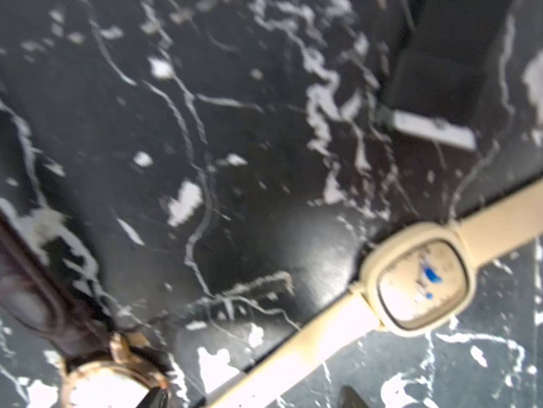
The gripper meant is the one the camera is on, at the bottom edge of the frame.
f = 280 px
Where is the cream watch at <330, 333> left-right relative to the gripper fingers, and how far? Report lengths in cm. A rough figure will do. 3 cm to the right
In this wrist-cam shot, is the brown watch at <30, 292> right of the fingers? no
What's the depth of the cream watch at <330, 333> in this frame? Report lengths in cm. A rough figure will do. 10 cm
